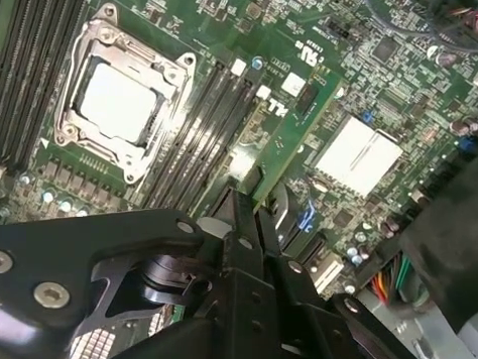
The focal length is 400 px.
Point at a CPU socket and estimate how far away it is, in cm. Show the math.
Pixel: (124, 95)
Opposite edges: (70, 66), (178, 126)
Span in the image = sqrt((178 - 70)^2 + (126 - 66)^2) = 124 px
Physical span ≈ 7.9 cm
Depth = focal length * physical span / span in the image = 400 * 7.9 / 124 = 25.5 cm
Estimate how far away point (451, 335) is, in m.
0.234
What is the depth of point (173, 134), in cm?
27.9
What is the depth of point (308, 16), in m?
0.239
